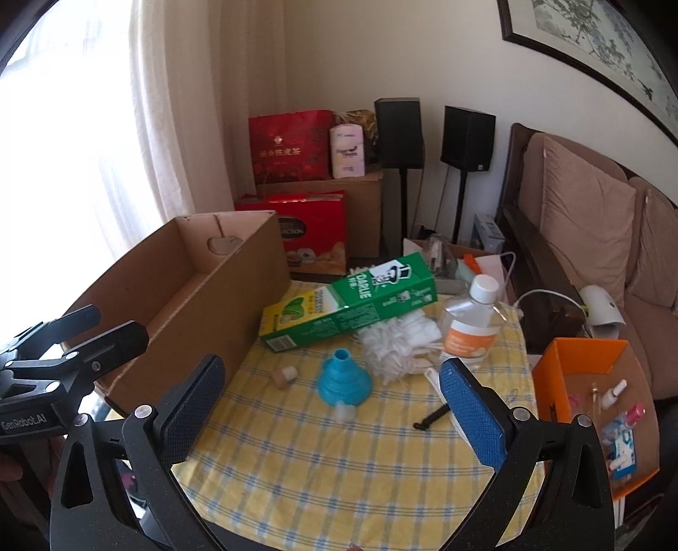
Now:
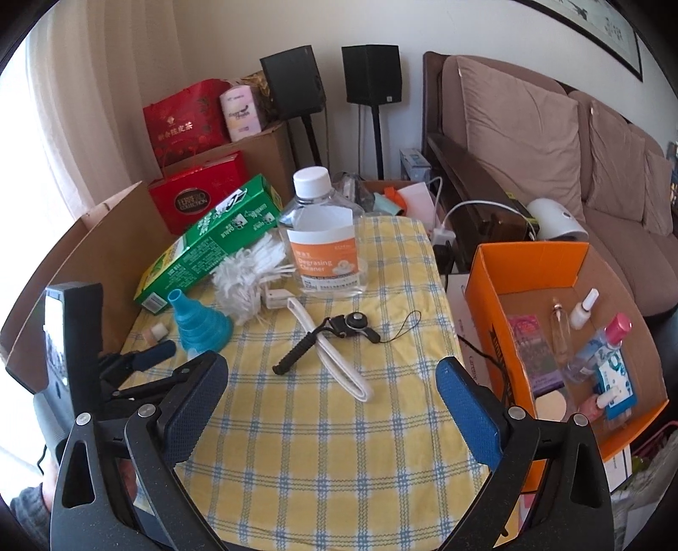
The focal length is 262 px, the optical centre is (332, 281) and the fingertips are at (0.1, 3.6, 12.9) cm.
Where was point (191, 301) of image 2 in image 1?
[352, 361]
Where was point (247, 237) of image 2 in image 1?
[402, 309]
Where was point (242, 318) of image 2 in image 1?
[388, 378]
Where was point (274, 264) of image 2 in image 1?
[429, 341]
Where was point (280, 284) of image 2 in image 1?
[424, 355]
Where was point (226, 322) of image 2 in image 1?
[369, 380]
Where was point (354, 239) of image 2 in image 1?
[496, 335]
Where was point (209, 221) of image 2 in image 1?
[366, 284]
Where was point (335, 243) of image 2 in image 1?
[484, 336]
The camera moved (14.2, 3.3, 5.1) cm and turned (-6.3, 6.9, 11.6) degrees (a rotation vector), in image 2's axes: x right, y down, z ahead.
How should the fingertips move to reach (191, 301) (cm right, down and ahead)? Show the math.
Match in image 1: (352, 361)
Lens distortion: too large to triangulate
Depth ~ 23.2 cm
Right of the camera ~ -13.9 cm
Down from the camera ~ 2.0 cm
Offset = (right, down, depth) - fingertips = (-13.9, 2.0, 23.2) - (0.1, 3.6, 12.9) = (-14.0, -1.6, 10.3) cm
Would the fingertips close on that exact spot? no
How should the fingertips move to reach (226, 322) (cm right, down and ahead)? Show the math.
Match in image 1: (369, 380)
Lens distortion: too large to triangulate
Depth ~ 26.3 cm
Right of the camera ~ -11.4 cm
Down from the camera ~ 4.4 cm
Offset = (right, down, depth) - fingertips = (-11.4, 4.4, 26.3) - (0.1, 3.6, 12.9) = (-11.5, 0.8, 13.4) cm
Would the fingertips close on that exact spot? no
